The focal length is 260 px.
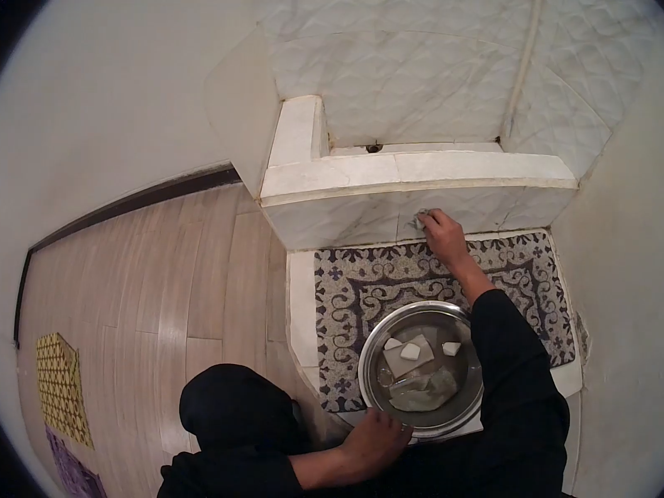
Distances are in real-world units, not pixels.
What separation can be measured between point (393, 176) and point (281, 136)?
30.8 cm

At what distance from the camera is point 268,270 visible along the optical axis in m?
0.770

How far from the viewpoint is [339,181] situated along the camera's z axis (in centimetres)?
48.1

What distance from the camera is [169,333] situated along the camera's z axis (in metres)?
0.702

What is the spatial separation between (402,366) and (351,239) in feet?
1.067

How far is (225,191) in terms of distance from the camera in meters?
0.953

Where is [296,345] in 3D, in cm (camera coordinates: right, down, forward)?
(-8.5, 22.5, 56.3)

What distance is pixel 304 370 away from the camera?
0.535 meters

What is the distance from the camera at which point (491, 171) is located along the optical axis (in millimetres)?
442

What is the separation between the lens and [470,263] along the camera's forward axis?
445 mm

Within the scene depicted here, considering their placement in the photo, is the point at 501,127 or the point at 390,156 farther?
the point at 501,127

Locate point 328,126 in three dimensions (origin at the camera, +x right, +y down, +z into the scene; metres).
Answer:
(-0.018, -0.408, 0.784)

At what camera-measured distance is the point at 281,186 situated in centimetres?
50.2

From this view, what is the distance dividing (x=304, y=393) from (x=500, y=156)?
2.509 ft

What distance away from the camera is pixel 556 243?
0.529 meters

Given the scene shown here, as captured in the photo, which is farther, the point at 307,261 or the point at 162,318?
the point at 162,318

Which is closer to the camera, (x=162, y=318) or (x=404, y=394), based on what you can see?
(x=404, y=394)

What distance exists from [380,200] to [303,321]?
1.056ft

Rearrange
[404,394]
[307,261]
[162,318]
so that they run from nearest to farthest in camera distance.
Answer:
[404,394]
[307,261]
[162,318]

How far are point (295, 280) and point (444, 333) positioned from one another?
37.5 centimetres

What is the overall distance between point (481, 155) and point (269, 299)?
68.4 centimetres

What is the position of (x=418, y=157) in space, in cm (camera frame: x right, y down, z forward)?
(18.0, -19.3, 49.2)

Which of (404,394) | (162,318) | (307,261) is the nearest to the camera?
(404,394)
